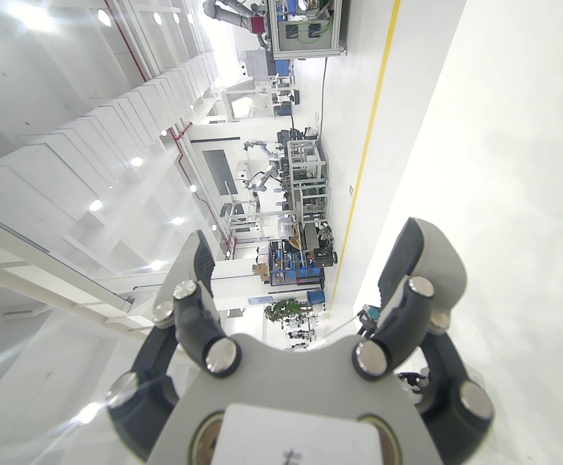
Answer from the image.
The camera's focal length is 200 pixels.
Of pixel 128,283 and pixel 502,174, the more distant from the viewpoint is pixel 128,283.
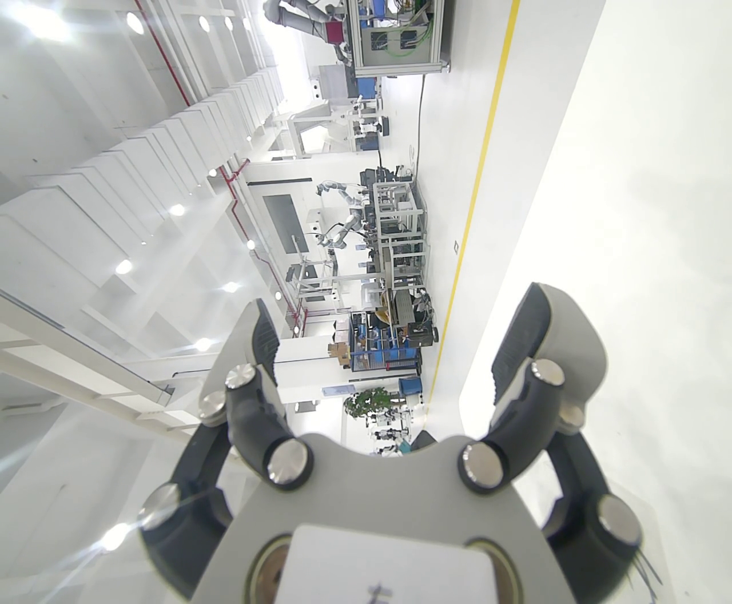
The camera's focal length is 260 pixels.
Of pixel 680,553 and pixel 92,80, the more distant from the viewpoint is pixel 92,80.
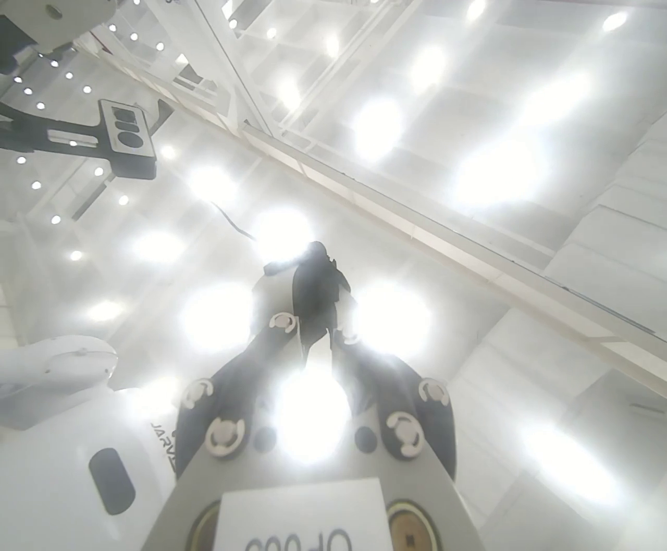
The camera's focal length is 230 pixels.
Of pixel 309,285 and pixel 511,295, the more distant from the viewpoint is pixel 511,295.
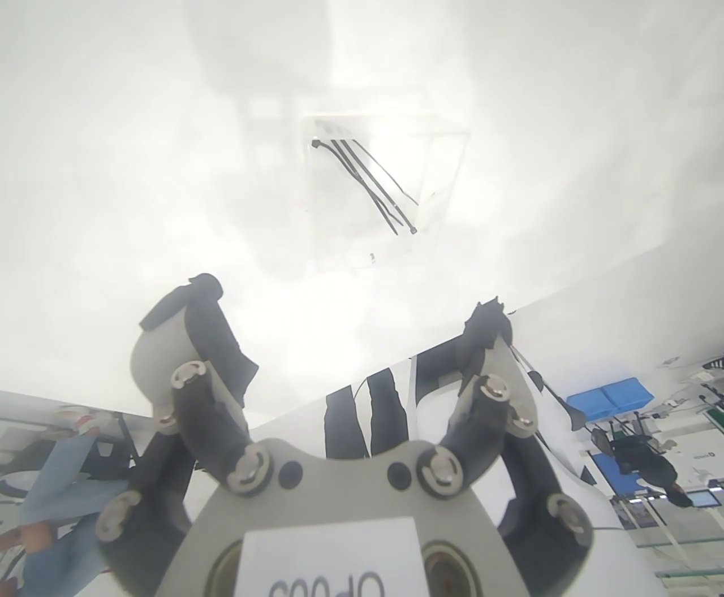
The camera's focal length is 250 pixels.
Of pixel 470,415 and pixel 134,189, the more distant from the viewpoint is pixel 134,189.
